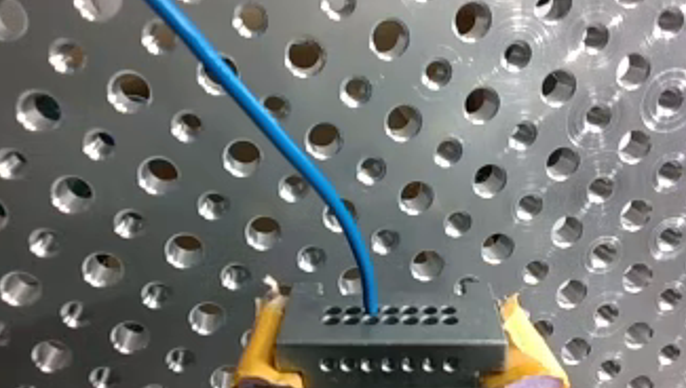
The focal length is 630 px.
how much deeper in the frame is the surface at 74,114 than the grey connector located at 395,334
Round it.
3 cm more distance.

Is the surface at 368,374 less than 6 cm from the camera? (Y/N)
N

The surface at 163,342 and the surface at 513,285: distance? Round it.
It's about 10 cm.

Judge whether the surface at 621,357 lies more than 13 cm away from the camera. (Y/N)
Y

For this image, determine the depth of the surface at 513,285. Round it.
The surface at 513,285 sits about 18 cm away.

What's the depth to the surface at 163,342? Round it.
I'd estimate 17 cm.

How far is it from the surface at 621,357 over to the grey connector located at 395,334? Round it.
Somewhere around 10 cm.

